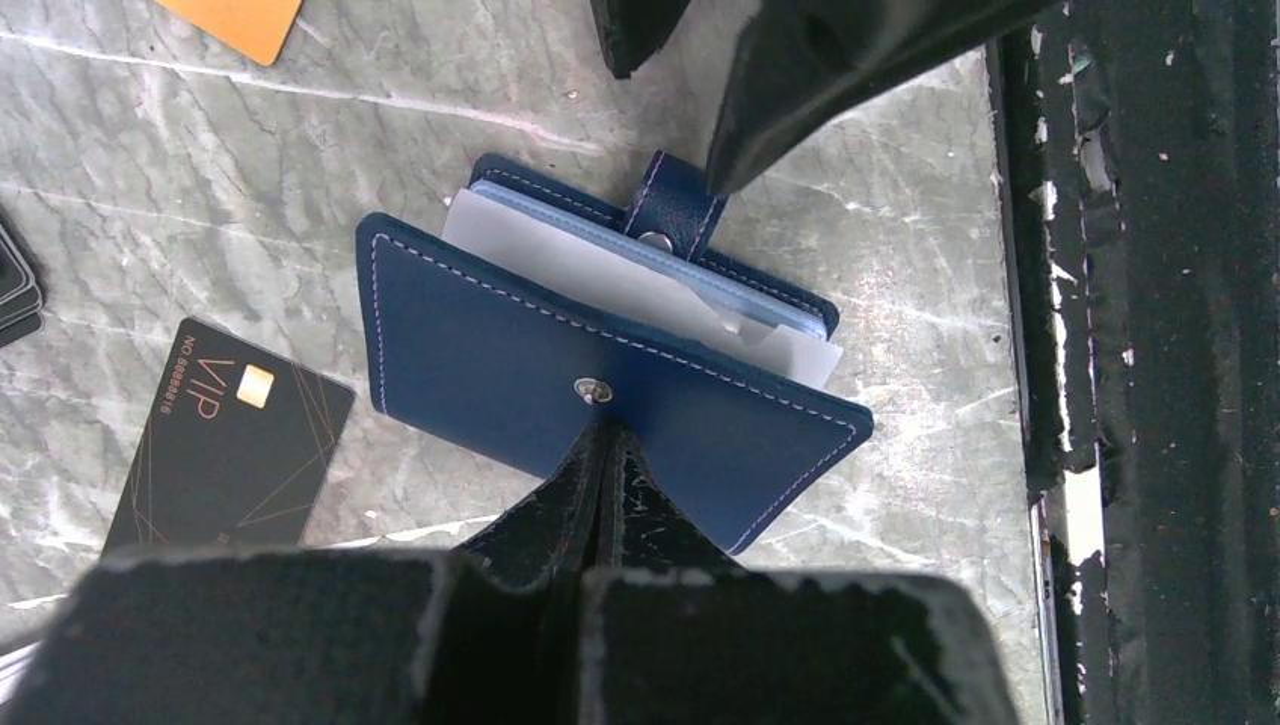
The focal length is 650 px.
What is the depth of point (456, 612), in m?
0.04
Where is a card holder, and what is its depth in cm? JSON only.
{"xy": [491, 351], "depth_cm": 13.6}
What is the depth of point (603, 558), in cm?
7.8
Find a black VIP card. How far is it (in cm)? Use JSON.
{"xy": [246, 419], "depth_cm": 19.0}
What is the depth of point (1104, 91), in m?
0.17
